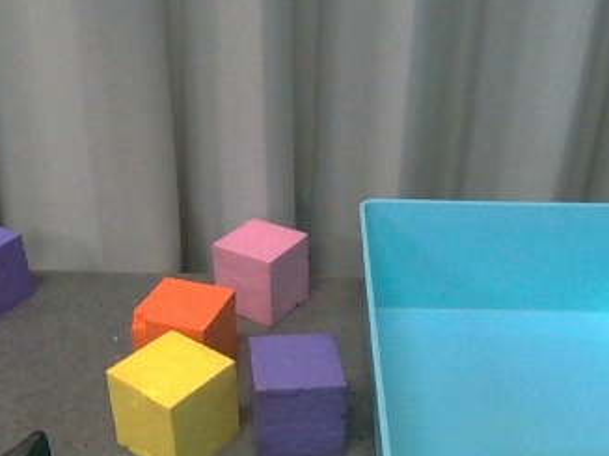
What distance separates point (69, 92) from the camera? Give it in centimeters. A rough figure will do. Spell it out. Sixty-three centimetres
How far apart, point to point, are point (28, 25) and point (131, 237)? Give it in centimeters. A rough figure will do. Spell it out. Twenty centimetres
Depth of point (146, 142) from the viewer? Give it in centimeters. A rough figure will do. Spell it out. Sixty-five centimetres
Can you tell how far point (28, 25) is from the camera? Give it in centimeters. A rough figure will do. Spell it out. Sixty-two centimetres
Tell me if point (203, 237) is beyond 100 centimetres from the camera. No
